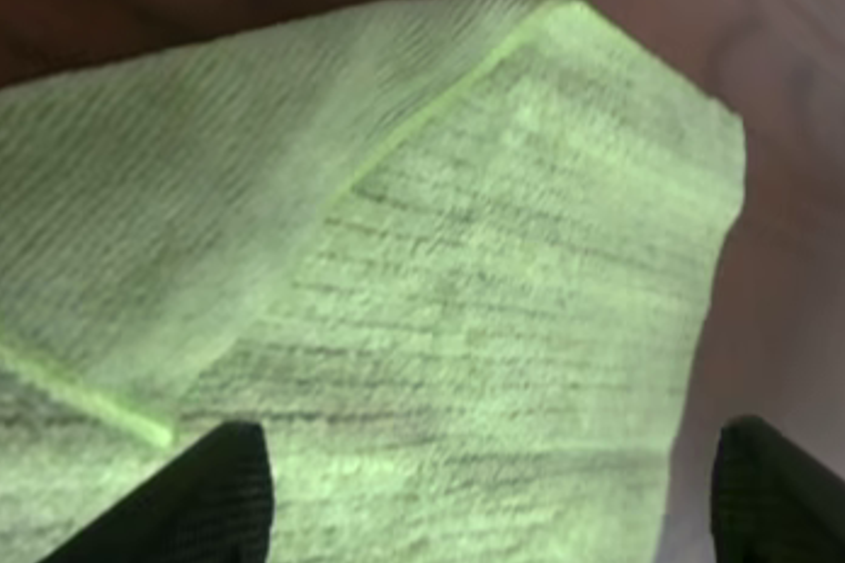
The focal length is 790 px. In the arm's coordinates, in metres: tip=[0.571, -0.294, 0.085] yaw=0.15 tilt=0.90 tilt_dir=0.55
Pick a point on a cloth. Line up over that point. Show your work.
Cloth: at (343, 226)
Going straight down, the gripper lands at: (127, 303)
Error right in the image ≈ 0.053 m
Error up in the image ≈ 0.007 m
Image right, in the arm's axes = (cos(yaw), sin(yaw)) = (cos(0.15), sin(0.15)) = (0.989, 0.149)
Image up, in the arm's axes = (-sin(yaw), cos(yaw)) = (-0.149, 0.989)
Move = error right * image right + error up * image up = 0.053 * (0.989, 0.149) + 0.007 * (-0.149, 0.989) = (0.051, 0.015) m
Goal = tip + move = (0.571, -0.294) + (0.051, 0.015) = (0.622, -0.279) m
Distance to move = sqrt(0.051^2 + 0.015^2) = 0.053 m
Lined up before the move (within 0.02 m)? 0.053 >= 0.02, so no
